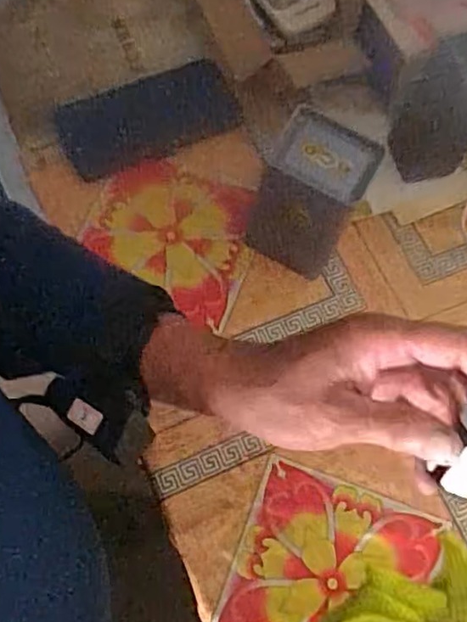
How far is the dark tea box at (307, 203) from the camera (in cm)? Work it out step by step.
Edge pixels: (343, 125), (271, 260)
True span ~ 12.8 cm
Span in pixels = sqrt((343 - 271)**2 + (260 - 125)**2) = 153 px
Focal length ~ 630 px
Distance from the camera = focal length * true span / span in pixels = 630 * 12.8 / 153 = 52.7 cm
